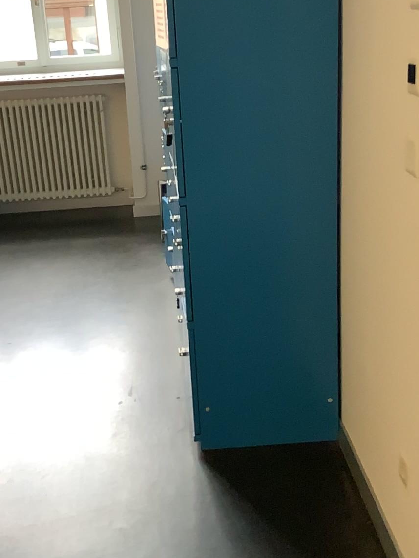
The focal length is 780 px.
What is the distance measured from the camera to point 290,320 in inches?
101

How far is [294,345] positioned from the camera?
2603mm

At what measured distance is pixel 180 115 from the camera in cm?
232

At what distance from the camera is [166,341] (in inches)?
139

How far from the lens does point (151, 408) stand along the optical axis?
9.81ft

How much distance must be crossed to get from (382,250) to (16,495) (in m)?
1.39

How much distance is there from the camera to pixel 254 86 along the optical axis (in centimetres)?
229

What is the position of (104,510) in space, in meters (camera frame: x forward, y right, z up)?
(2.42, -0.32, -0.71)

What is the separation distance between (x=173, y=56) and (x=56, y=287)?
2.22 m

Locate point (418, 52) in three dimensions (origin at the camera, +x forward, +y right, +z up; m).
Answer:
(1.61, 0.44, 0.47)

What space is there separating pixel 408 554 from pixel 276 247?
0.98 m

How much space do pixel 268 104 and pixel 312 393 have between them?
995mm

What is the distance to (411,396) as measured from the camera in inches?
72.9

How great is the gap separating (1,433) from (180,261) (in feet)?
3.23

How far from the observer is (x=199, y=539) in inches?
89.7

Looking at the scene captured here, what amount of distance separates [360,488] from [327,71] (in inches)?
49.9

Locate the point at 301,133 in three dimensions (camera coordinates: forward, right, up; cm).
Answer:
(235, 28, 44)

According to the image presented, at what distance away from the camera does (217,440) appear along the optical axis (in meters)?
2.69
